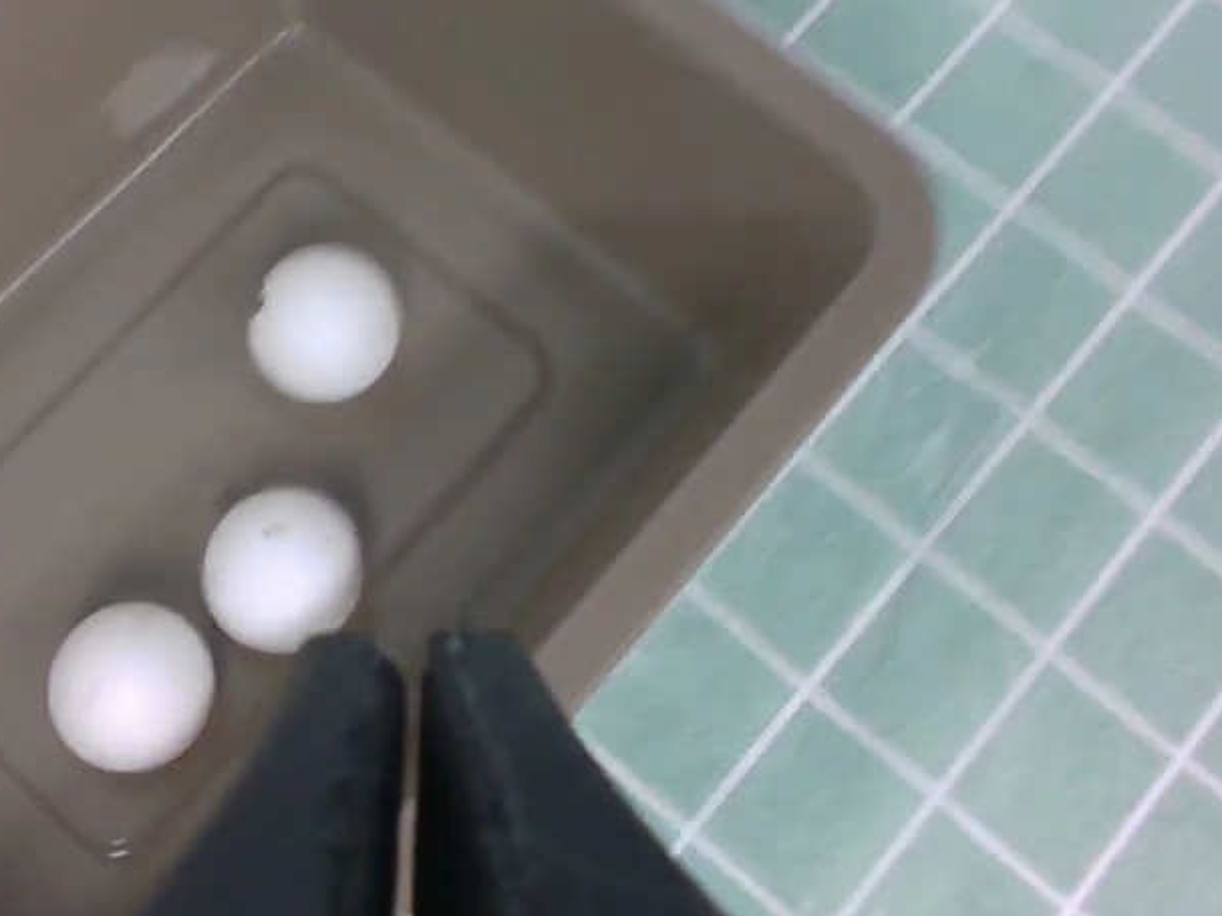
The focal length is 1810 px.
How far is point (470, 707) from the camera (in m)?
0.10
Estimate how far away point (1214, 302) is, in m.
0.49
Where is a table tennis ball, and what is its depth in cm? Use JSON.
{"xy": [129, 685], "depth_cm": 42.7}
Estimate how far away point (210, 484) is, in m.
0.48
